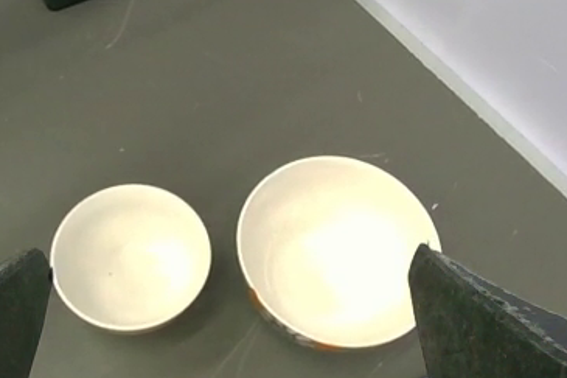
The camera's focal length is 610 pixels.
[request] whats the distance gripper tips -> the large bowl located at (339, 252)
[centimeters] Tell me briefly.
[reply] It measures 37.5 centimetres.
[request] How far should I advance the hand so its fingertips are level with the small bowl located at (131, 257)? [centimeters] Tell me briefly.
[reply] 19.0 centimetres from the fingertips.
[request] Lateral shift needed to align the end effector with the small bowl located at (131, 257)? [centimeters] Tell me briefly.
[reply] Probably 8.8 centimetres left.
